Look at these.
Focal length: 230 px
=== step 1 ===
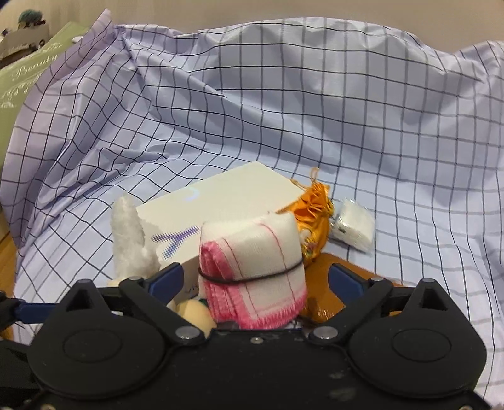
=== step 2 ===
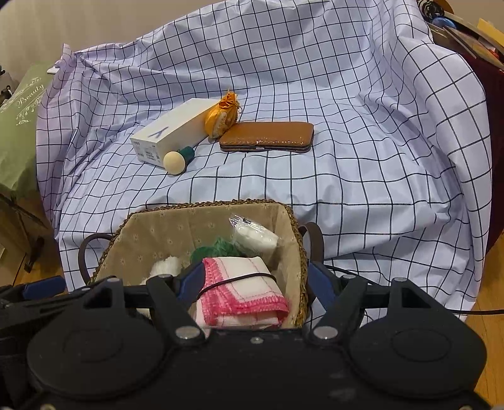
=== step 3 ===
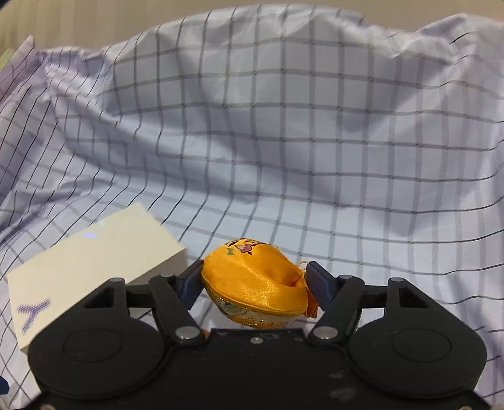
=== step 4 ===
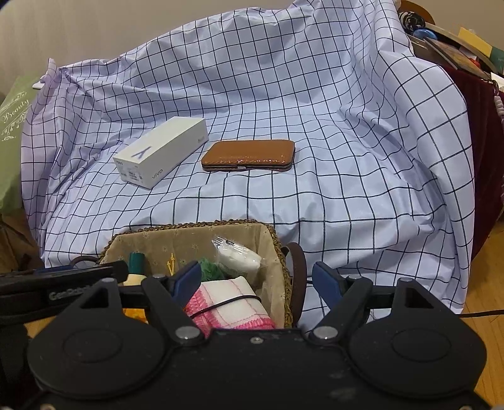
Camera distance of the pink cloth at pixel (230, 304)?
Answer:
Approximately 202 millimetres.
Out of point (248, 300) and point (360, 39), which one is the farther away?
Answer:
My answer is point (360, 39).
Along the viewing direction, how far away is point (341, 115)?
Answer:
About 477 millimetres.
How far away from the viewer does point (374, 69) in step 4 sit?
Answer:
312 millimetres or so.
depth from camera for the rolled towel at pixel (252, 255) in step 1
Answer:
Approximately 146 millimetres.
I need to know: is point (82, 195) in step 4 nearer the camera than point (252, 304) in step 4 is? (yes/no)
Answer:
no
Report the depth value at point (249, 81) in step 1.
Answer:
Point (249, 81) in step 1 sits about 351 millimetres away.
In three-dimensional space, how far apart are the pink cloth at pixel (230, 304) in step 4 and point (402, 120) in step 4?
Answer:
The distance is about 347 millimetres.
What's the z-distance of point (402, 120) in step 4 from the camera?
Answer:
Close to 296 millimetres.
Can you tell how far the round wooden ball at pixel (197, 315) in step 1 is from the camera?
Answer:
The camera is 162 millimetres from the round wooden ball at pixel (197, 315) in step 1.
